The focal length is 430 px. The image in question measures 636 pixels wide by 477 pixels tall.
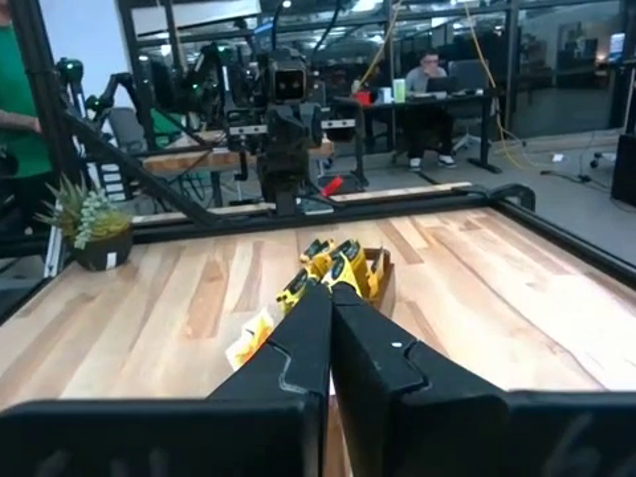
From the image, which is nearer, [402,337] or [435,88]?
[402,337]

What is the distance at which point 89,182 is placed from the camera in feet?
2.240

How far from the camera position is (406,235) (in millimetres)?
688

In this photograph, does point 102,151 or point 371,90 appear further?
point 371,90

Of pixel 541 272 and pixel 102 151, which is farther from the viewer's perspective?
pixel 102 151

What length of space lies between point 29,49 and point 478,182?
13.762 feet

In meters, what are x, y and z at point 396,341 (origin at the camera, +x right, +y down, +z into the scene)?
(0.014, 0.018, 0.076)

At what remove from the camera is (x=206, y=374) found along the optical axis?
0.390m

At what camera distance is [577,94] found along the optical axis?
4971 mm

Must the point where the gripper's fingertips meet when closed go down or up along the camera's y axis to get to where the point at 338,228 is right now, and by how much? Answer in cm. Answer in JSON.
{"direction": "up", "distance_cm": 3.5}

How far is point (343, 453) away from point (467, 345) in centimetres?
17.0

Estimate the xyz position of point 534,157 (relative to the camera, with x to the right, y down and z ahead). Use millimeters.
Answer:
(2509, -948, 5117)

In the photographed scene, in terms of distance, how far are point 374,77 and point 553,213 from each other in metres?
2.201

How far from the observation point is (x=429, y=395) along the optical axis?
0.192 ft

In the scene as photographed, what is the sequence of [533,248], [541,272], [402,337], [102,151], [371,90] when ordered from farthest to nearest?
[371,90], [102,151], [533,248], [541,272], [402,337]

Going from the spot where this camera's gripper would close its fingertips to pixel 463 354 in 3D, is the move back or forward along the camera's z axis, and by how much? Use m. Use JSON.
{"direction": "forward", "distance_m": 0.285}

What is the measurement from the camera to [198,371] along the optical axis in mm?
395

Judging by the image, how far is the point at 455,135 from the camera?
17.914ft

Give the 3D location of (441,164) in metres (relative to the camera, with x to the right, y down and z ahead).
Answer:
(1.473, -0.881, 5.234)

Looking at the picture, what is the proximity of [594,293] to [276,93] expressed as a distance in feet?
1.466

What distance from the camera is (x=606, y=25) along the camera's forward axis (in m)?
4.731

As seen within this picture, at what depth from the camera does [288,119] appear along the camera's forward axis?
1.810ft

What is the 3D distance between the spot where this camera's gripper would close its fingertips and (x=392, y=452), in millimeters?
48

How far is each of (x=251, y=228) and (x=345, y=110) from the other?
0.273m

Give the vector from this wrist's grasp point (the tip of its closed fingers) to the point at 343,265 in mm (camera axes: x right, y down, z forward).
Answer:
(17, 6, 263)

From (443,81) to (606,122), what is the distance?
2.118 meters

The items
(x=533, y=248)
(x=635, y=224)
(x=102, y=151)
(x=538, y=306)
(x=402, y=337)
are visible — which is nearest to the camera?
(x=402, y=337)
